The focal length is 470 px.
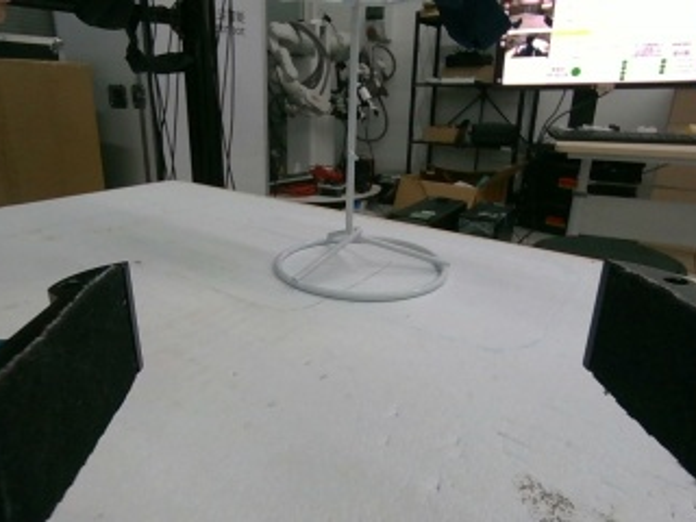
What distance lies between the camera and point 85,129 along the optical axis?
1893mm

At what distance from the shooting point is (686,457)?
0.074 m

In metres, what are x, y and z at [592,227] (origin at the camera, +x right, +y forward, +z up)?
(0.864, 1.745, 0.120)

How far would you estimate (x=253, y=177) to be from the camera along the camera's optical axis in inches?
106.14

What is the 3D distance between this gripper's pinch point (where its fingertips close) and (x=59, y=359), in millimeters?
65

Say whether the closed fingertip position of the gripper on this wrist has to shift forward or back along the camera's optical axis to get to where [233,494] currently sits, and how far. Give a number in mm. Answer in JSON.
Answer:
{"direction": "forward", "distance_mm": 53}

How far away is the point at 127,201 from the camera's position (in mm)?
591

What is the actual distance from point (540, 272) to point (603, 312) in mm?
317

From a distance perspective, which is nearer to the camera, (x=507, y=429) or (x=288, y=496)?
(x=288, y=496)

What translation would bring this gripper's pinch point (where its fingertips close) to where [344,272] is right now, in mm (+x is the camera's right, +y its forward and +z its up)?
(-3, 263, -3)

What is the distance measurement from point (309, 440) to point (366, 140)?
3.560 meters

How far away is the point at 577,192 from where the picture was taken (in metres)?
1.710

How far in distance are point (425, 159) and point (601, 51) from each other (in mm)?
1989

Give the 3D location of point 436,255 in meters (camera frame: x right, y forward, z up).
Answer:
(0.072, 0.400, 0.005)

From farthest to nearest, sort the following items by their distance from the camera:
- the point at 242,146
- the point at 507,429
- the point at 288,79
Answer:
the point at 288,79
the point at 242,146
the point at 507,429

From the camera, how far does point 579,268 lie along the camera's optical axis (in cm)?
39.6

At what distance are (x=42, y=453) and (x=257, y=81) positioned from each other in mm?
2718

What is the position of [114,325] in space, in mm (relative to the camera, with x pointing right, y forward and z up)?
(-40, 78, -11)

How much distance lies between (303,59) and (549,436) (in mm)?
3003

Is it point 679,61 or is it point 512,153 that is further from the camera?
point 512,153

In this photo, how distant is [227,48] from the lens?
6.726ft

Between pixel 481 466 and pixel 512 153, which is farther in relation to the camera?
pixel 512 153

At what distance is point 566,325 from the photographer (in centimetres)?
30.2

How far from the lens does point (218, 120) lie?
1500mm

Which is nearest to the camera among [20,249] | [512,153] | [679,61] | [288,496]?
[288,496]

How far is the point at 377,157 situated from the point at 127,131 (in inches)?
75.90

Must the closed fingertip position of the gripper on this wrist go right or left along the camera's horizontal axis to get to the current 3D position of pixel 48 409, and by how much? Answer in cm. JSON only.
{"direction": "left", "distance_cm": 3.8}
